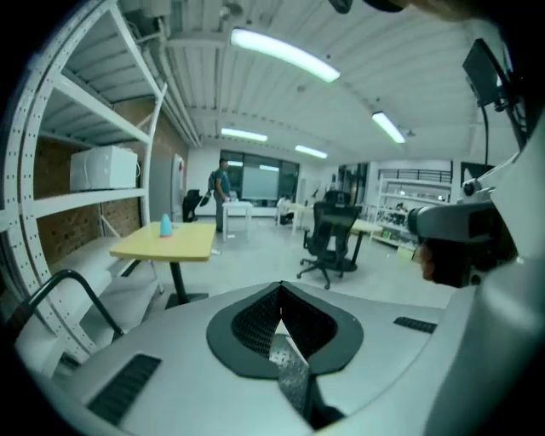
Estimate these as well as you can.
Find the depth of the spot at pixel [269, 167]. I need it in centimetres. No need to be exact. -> about 533 cm
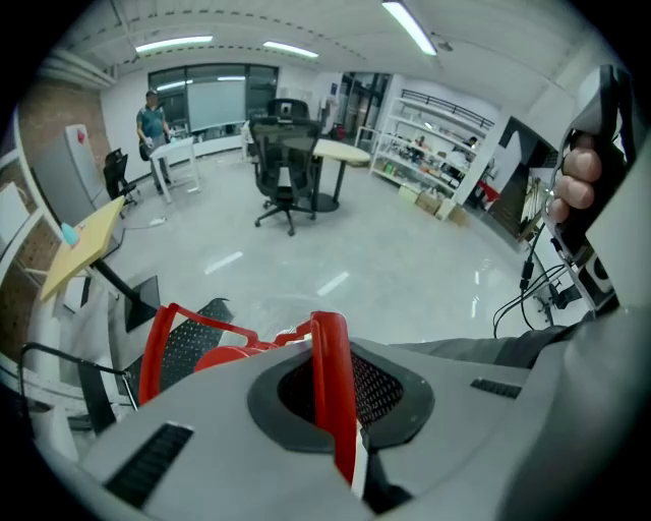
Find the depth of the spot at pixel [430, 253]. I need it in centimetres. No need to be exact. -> about 182 cm
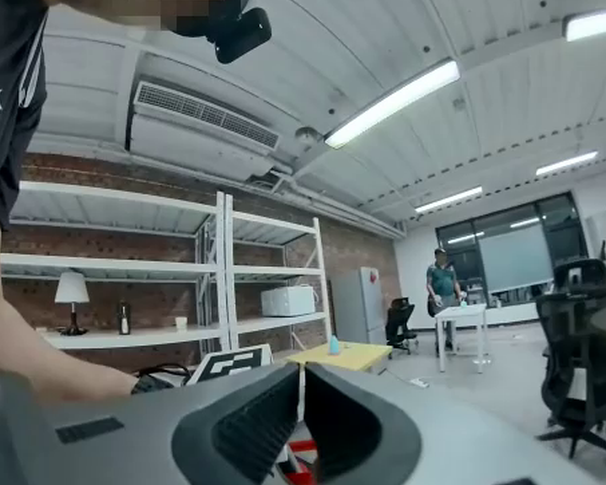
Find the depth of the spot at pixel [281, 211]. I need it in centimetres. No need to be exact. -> about 282 cm
